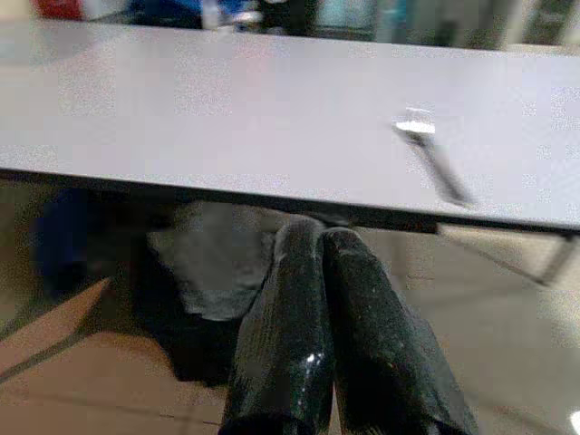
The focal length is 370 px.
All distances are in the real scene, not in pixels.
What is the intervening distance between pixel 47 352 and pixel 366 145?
92.3 centimetres

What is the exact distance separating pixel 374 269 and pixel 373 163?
0.342 metres

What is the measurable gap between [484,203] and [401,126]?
167 mm

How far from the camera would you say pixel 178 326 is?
2.699ft

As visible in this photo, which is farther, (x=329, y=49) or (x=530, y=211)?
(x=329, y=49)

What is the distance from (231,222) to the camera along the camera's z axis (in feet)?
2.931

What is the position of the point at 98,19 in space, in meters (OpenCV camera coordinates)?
(-0.501, -0.508, 0.957)

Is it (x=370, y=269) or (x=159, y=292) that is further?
(x=159, y=292)

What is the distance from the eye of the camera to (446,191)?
0.362 m

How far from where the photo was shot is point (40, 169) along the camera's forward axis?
376 mm

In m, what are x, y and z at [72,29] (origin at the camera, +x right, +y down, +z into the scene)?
(-0.506, -0.430, 0.855)

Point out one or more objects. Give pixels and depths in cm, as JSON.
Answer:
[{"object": "utensil", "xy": [434, 154], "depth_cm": 41.5}]

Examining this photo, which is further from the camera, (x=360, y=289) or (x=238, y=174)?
(x=238, y=174)

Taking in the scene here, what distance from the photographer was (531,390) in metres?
0.878

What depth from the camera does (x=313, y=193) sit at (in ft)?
1.173

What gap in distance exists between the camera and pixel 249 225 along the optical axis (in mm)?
886

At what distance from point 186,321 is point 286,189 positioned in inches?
23.03

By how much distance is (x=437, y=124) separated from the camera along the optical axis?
474 mm
